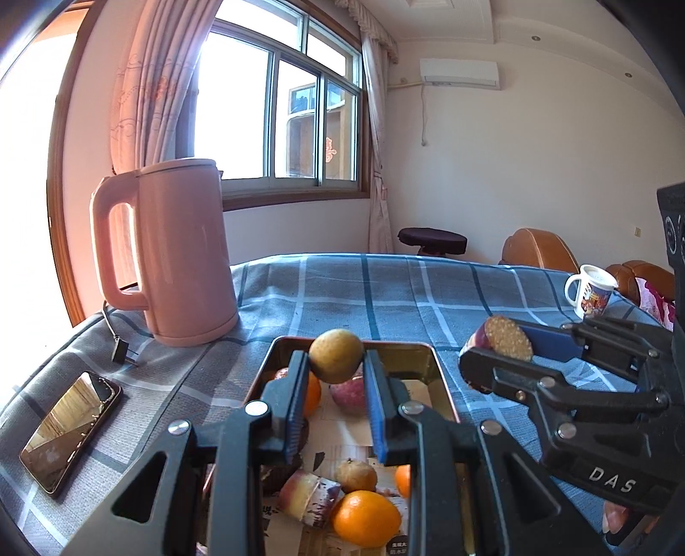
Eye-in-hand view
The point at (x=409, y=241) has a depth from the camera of 207.0 cm.
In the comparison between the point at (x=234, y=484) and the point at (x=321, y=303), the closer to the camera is the point at (x=234, y=484).
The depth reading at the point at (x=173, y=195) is 23.9 cm.
